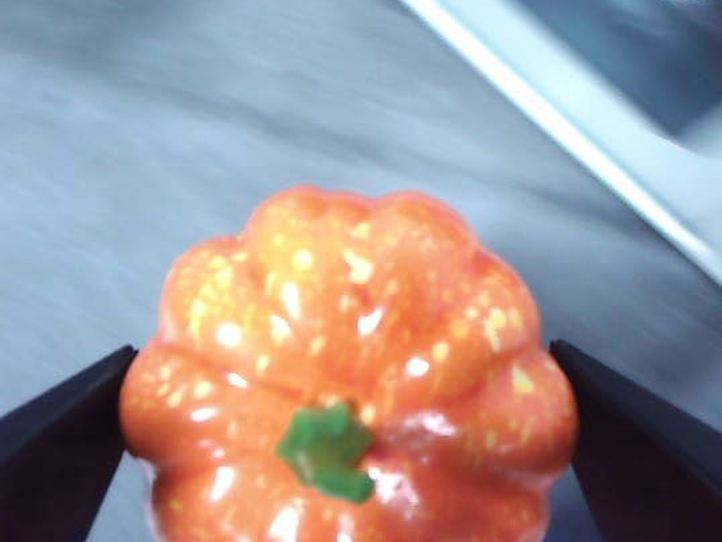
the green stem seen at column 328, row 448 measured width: 1.3 cm
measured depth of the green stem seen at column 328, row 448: 9.1 cm
